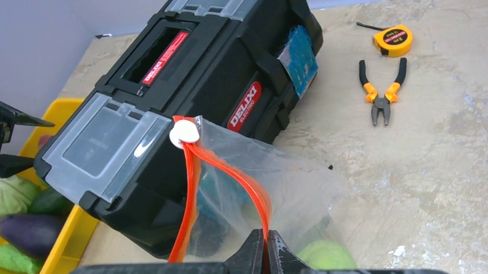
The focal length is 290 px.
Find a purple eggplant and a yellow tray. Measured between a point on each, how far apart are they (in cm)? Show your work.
Purple eggplant: pixel (30, 231), depth ≈ 47.7 cm
Yellow tray: pixel (69, 248), depth ≈ 48.5 cm
Offset across the image ≈ 6.7 cm
Depth offset = 48.5 - 47.7 = 0.8 cm
Total distance = sqrt(offset across the image^2 + depth offset^2) = sqrt(6.7^2 + 0.8^2) = 6.7 cm
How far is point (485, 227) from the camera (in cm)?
35.6
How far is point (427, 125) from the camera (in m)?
0.437
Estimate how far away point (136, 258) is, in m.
0.482
